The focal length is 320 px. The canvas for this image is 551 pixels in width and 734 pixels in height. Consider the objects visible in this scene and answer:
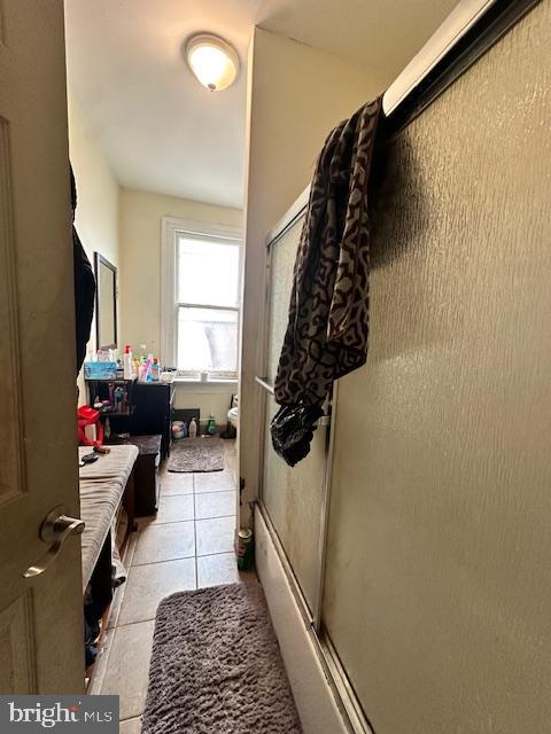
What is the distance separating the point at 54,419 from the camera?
602mm

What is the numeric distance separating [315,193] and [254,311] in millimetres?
944

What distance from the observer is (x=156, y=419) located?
263 centimetres

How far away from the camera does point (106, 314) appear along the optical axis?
2664mm

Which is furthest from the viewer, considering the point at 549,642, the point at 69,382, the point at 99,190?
the point at 99,190

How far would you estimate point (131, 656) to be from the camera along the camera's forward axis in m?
1.21

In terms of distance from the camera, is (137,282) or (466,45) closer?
(466,45)

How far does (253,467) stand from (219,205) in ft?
9.82

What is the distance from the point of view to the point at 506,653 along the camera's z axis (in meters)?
0.41

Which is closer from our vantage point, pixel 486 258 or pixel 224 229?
pixel 486 258

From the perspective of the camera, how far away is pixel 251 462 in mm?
1696

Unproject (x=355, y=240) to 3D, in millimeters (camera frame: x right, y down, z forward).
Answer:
(151, -240, 596)

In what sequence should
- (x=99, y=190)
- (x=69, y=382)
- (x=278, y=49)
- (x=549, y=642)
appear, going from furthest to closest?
(x=99, y=190) > (x=278, y=49) > (x=69, y=382) > (x=549, y=642)

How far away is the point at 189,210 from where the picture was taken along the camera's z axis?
134 inches

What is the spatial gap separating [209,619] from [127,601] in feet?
1.33

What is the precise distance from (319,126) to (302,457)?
1.64m

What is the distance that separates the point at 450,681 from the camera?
0.48m

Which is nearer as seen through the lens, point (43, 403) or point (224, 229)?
point (43, 403)

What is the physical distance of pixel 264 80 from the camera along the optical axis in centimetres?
148

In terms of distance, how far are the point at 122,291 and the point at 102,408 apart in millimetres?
1456

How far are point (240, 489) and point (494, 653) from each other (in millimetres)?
1401

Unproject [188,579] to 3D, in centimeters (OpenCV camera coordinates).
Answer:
(-43, 107, 158)

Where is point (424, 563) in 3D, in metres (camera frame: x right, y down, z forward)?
(0.26, 0.34, 0.54)
